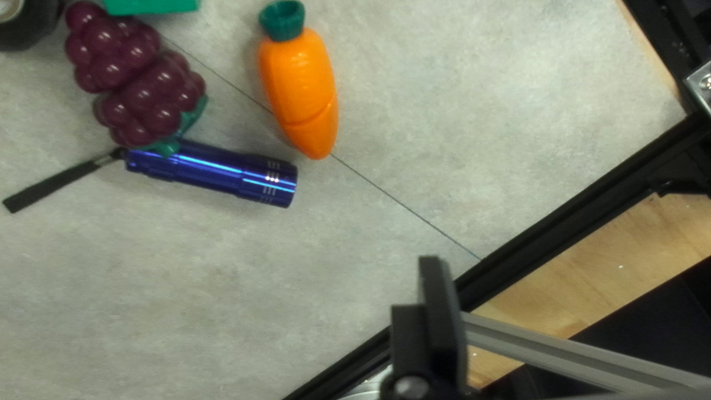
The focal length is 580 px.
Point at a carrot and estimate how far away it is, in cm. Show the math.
Location: (296, 73)
Edges: (276, 1), (320, 158)
Span in pixels = sqrt((320 - 276)**2 + (158 - 1)**2) = 163 px
Actual span ~ 7.8 cm
Depth = focal length * actual span / span in pixels = 580 * 7.8 / 163 = 27.8 cm
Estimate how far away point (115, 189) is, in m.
0.334
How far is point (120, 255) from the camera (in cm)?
37.1
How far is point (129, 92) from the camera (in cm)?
25.1
